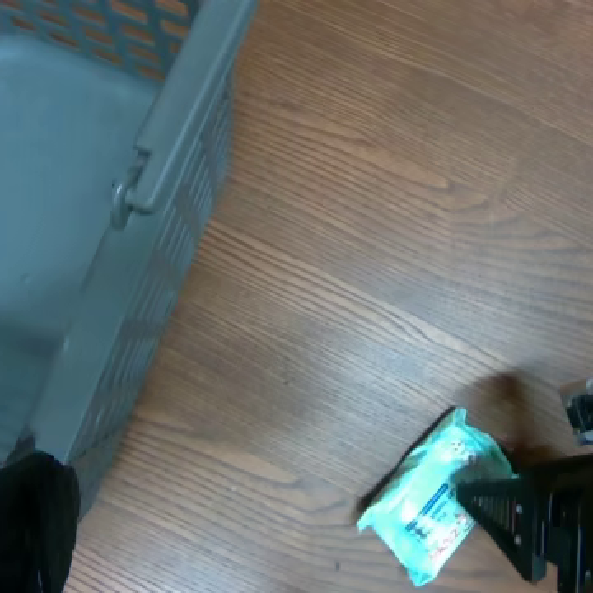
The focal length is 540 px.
is the small teal packet seen at <415, 516> more right than the gripper fingers
True or false?
true
Measured only along the gripper's pointing direction, how far away from the fingertips is the small teal packet seen at <415, 516>?
approx. 22.9 centimetres
Figure out if the end effector must move up or down in its own image frame to point at the small teal packet seen at <415, 516>.
down
